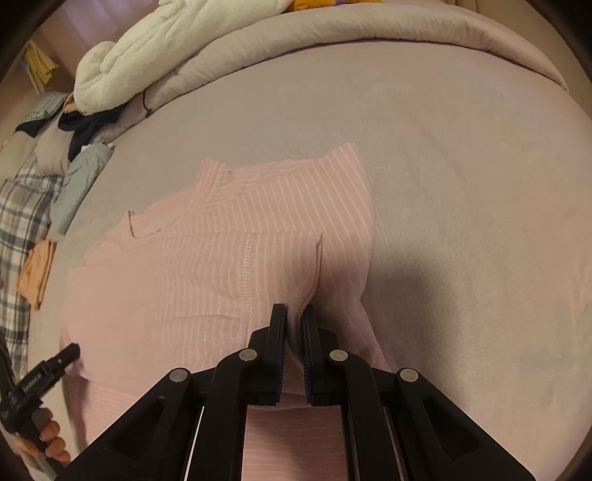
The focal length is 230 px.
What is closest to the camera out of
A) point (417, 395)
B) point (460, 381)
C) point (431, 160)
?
point (417, 395)

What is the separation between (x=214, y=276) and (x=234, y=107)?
233mm

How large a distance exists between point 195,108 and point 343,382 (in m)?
0.393

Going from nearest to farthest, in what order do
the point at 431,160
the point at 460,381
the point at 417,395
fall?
the point at 417,395
the point at 460,381
the point at 431,160

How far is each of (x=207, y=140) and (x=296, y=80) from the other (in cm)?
13.8

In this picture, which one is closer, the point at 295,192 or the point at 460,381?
the point at 460,381

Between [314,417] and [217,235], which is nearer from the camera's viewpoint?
[314,417]

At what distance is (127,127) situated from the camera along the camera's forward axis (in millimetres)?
389

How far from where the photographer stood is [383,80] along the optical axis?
0.193m

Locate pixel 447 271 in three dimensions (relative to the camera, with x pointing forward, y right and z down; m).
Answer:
(0.108, 0.085, 0.010)

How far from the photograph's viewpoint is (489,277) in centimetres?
9.8

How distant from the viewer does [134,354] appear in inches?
5.32

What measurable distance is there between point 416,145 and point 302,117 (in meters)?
0.111

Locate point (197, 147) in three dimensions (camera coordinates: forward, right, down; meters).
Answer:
(0.225, -0.113, -0.123)

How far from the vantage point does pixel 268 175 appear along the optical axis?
0.163 m

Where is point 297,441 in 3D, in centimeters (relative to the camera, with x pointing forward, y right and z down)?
(9.2, 0.1, 10.1)

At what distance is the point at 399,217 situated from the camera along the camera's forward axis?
0.129 meters

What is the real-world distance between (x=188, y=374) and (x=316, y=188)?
4.83 inches

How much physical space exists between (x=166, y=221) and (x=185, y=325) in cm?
10.2

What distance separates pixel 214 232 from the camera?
0.494 ft

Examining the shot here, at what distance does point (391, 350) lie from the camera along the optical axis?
0.102 meters

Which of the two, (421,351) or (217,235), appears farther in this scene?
(217,235)

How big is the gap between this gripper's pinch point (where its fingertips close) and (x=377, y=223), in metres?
0.073

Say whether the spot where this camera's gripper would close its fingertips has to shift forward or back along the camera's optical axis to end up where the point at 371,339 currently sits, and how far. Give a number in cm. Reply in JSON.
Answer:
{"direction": "back", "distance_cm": 2.5}

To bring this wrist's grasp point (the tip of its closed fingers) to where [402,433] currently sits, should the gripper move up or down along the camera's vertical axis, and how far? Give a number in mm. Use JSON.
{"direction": "down", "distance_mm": 18}

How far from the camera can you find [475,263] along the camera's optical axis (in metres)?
0.104

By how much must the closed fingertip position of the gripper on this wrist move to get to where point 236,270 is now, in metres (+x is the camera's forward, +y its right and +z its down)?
(0.005, -0.037, -0.027)
